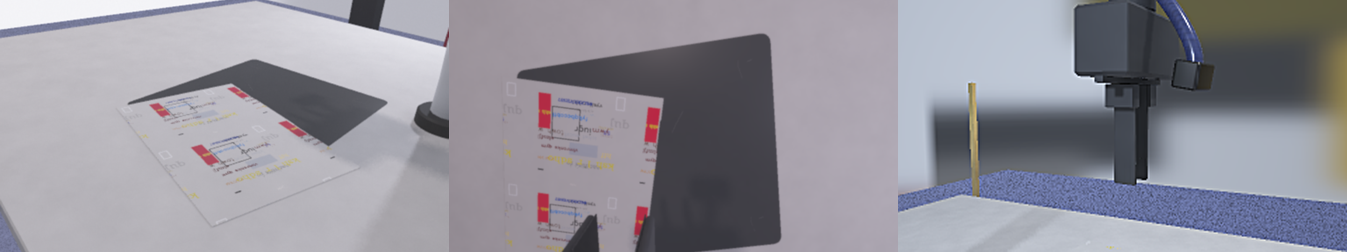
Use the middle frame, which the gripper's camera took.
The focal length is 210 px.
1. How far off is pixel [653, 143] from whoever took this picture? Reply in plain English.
The camera is 27.8 cm from pixel [653, 143].
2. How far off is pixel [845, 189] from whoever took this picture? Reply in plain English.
The camera is 28.3 cm from pixel [845, 189].
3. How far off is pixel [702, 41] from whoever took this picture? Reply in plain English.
The camera is 25.3 cm from pixel [702, 41].
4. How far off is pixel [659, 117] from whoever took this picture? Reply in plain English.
The camera is 27.1 cm from pixel [659, 117].
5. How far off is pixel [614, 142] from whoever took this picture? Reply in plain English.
The camera is 27.9 cm from pixel [614, 142].
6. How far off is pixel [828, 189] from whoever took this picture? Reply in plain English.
The camera is 28.4 cm from pixel [828, 189].
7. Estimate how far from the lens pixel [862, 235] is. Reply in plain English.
The camera is 29.6 cm from pixel [862, 235].
